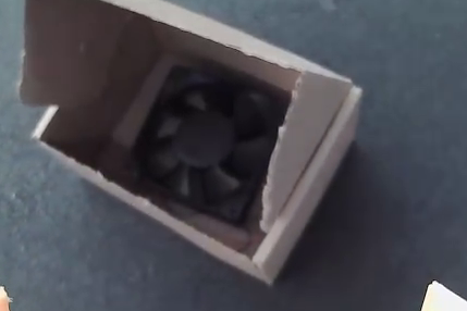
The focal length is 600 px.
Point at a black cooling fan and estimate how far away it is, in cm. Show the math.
Location: (206, 142)
Endpoints: (185, 203), (229, 80)
Size in pixels = sqrt((229 - 185)**2 + (203 - 80)**2) = 131 px
Actual size ~ 9.7 cm
Depth = focal length * actual size / size in pixels = 600 * 9.7 / 131 = 44.4 cm
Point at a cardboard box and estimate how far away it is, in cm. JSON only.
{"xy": [105, 45], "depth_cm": 38.8}
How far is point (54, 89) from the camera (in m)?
0.363
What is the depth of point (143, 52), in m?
0.439
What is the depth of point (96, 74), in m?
0.397
